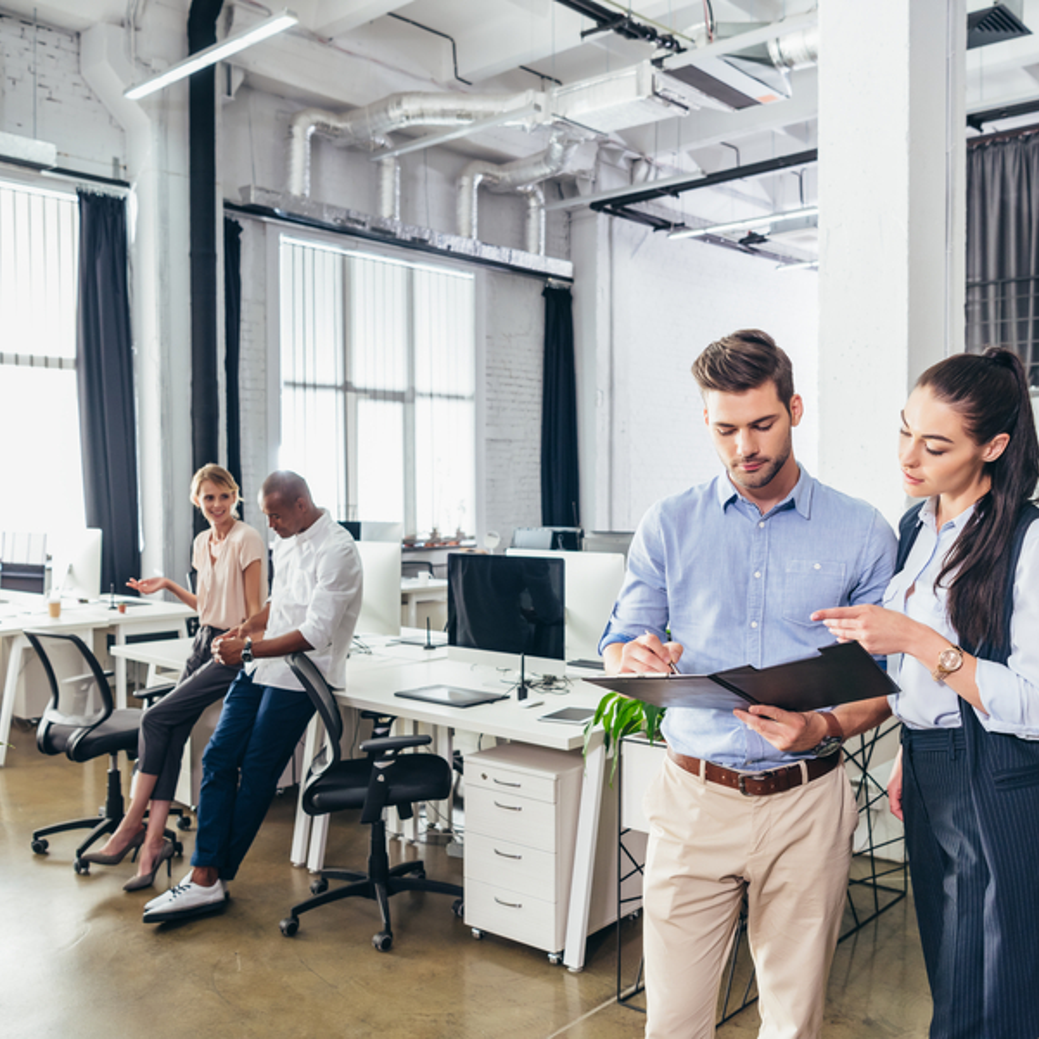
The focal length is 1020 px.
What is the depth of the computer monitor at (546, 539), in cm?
569.5
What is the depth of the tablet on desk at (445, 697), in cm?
346.3
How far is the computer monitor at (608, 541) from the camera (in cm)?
456.6
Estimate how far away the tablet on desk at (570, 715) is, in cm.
324.8
